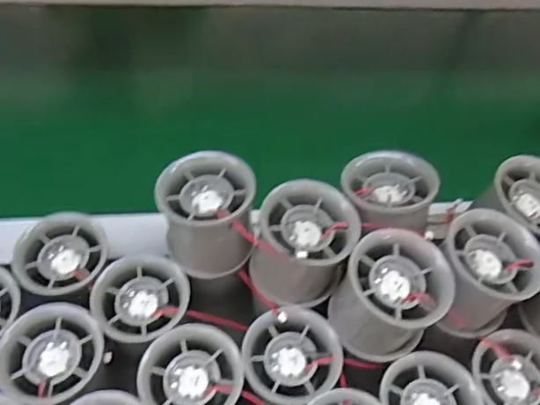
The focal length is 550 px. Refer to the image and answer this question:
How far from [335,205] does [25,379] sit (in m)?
0.197

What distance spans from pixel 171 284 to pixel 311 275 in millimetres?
87

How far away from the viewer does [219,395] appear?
0.304m

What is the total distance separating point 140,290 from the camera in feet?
1.123

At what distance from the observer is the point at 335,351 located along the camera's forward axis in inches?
12.60

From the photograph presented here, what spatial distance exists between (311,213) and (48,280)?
6.58 inches

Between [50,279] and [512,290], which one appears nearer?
[512,290]

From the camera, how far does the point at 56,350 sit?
1.041ft

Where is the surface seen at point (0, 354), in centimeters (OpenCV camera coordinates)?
(-14.8, 8.3, 30.3)

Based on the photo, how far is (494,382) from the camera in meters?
0.324

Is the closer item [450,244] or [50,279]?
[450,244]

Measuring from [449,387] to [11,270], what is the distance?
10.48 inches

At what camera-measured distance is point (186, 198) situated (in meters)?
0.325

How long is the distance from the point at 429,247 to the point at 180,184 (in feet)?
0.482

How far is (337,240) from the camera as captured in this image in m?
0.319

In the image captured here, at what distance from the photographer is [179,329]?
32.0 cm

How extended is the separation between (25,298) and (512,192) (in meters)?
0.302

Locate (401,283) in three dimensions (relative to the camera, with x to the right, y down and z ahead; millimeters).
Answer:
(72, 45, 303)

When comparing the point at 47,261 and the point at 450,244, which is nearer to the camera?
the point at 450,244

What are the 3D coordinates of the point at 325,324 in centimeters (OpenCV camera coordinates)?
(3.3, 7.2, 32.8)

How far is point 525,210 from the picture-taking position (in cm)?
33.9
